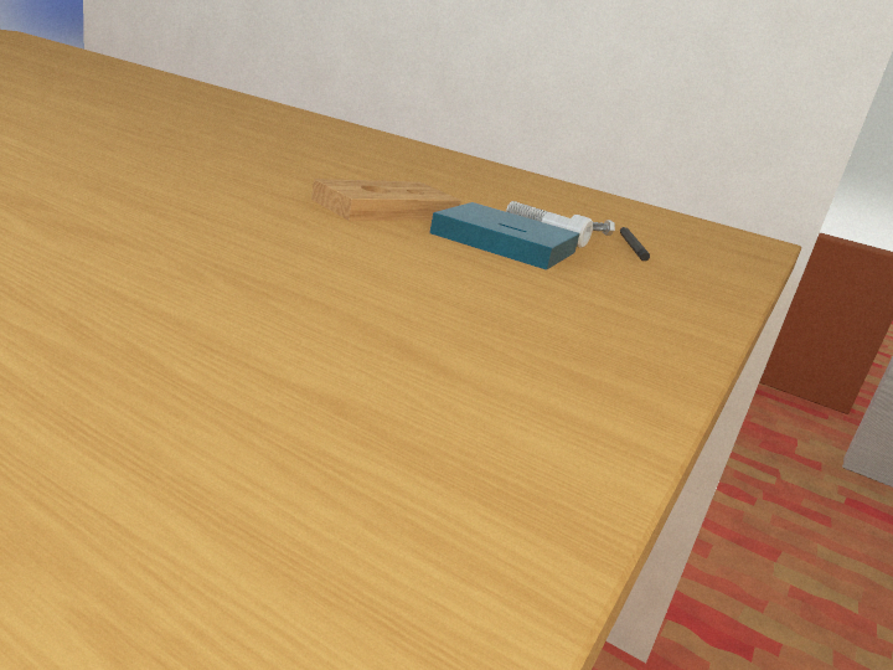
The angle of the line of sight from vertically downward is 67 degrees.
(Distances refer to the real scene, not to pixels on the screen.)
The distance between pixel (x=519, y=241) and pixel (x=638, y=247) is 13.7 cm.
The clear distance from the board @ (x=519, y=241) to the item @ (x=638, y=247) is 5.7 cm.
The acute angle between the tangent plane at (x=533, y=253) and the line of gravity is 0 degrees.
